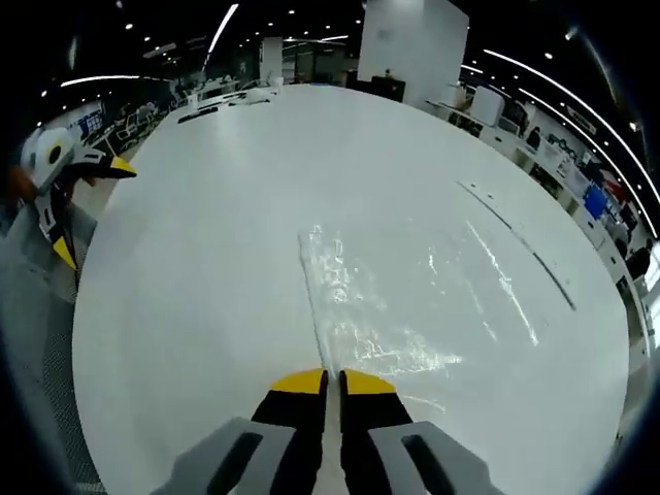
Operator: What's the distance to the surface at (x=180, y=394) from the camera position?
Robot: Approximately 101 mm.
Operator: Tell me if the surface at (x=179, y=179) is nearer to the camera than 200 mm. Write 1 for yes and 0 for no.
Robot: 0
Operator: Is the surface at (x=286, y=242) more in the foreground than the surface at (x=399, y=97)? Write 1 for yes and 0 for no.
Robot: 1
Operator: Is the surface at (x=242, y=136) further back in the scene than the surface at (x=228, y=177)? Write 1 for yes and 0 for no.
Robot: 1
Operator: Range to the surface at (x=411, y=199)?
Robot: Approximately 255 mm.
